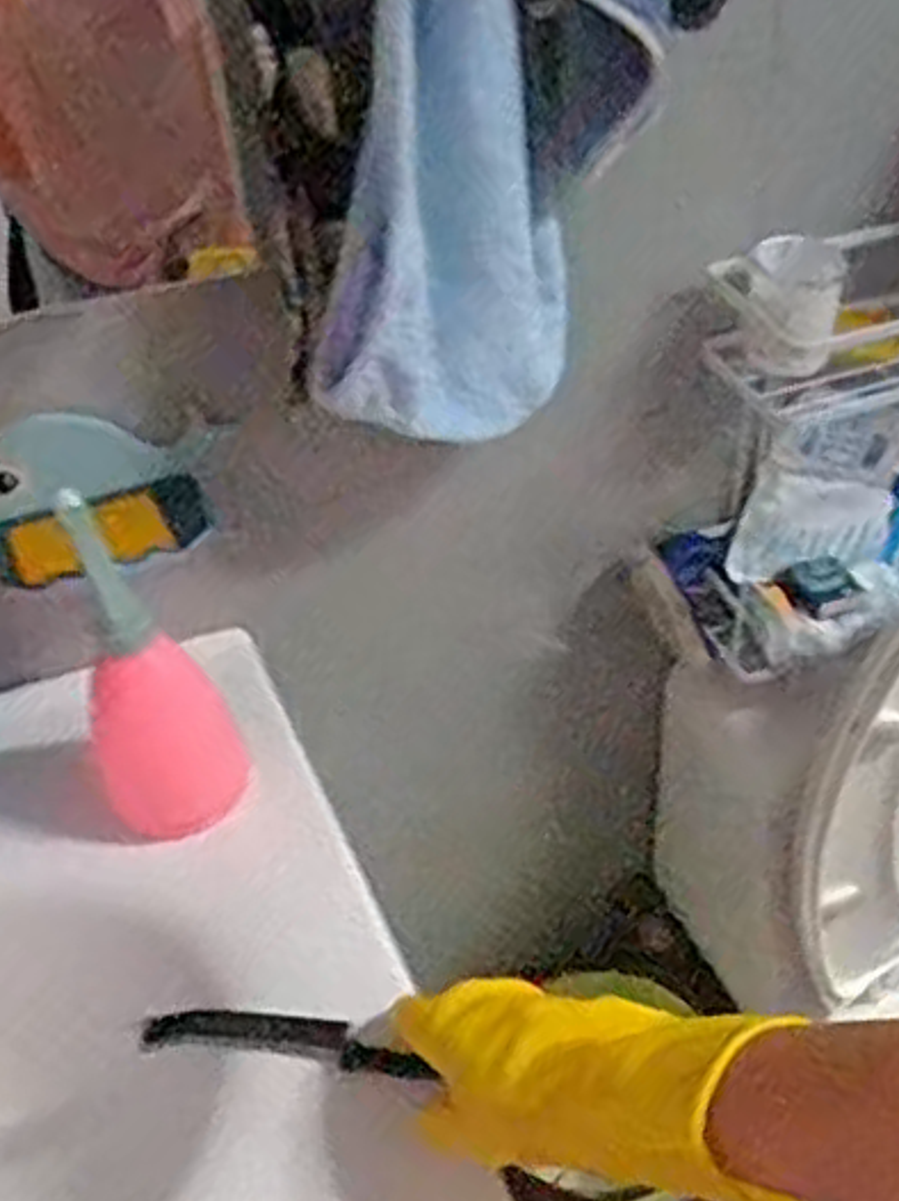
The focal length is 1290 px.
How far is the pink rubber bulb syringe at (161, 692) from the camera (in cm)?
73.5
